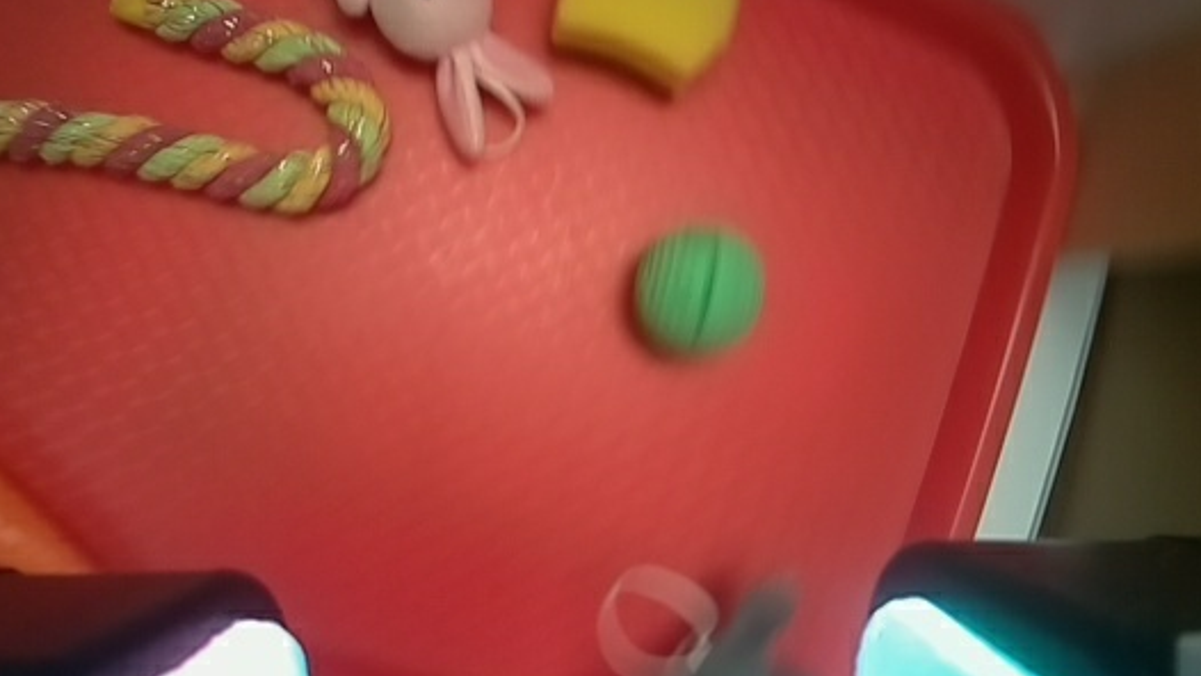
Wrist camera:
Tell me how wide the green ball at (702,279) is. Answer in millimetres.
40 millimetres
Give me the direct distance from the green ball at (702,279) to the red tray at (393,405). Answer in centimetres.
10.8 centimetres
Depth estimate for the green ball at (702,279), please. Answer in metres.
0.231 metres
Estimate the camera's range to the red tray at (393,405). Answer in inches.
9.9 inches
